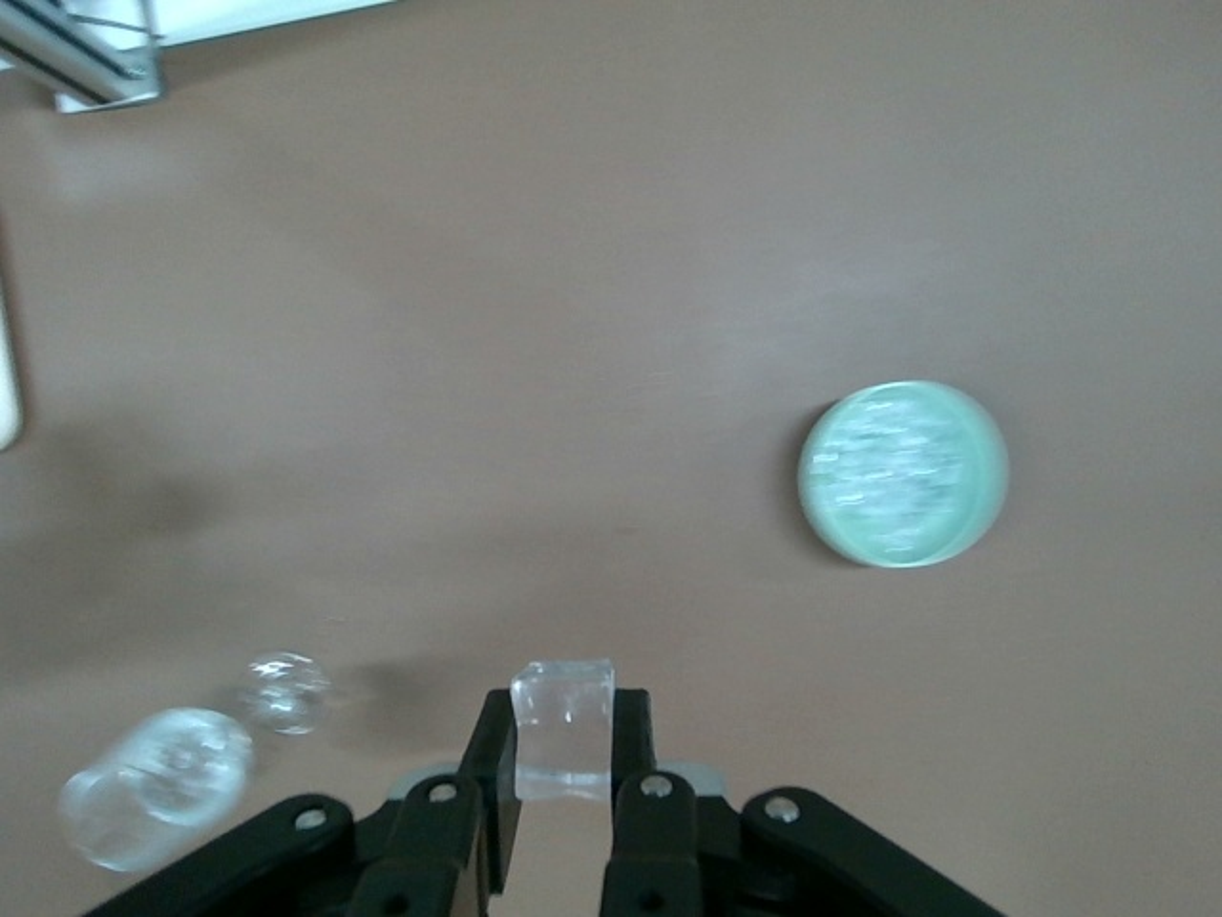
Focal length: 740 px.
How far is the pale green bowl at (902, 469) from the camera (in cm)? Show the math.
Physical size ≈ 14.6 cm
Edges: (799, 473), (1007, 473)
Size in the image = 1007 − 799 = 208 px
Distance from the camera = focal length × physical size / size in the image = 740 × 14.6 / 208 = 51.9 cm
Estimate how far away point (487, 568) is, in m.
0.606
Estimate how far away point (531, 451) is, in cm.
59.8
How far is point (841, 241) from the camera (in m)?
0.572
